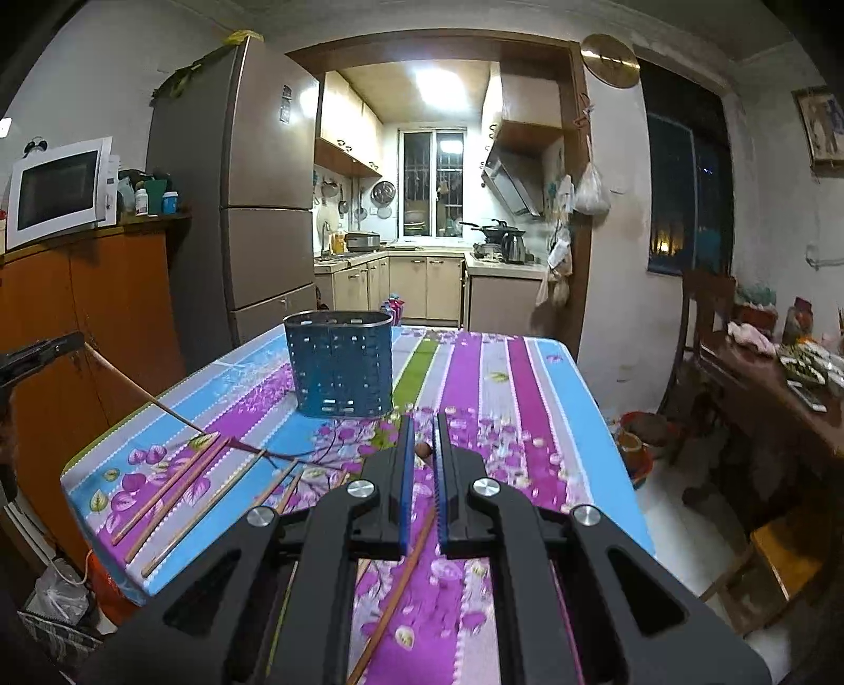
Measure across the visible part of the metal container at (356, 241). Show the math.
Physical span ~ 35.1 cm
Edges: (345, 242), (380, 242)
Span in the image = 380 - 345 = 35 px
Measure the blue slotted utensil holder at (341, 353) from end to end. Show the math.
Physical span ~ 15.8 cm
Edges: (338, 311), (338, 417)
Span in the image = 417 - 311 = 106 px
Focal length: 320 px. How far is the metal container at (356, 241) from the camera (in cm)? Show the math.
Depth = focal length * physical span / span in the image = 320 * 35.1 / 35 = 320.9 cm
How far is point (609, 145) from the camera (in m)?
1.176
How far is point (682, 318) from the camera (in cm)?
140.9
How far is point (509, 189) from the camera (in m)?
2.437
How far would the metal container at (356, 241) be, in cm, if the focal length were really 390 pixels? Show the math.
Depth = focal length * physical span / span in the image = 390 * 35.1 / 35 = 391.1 cm
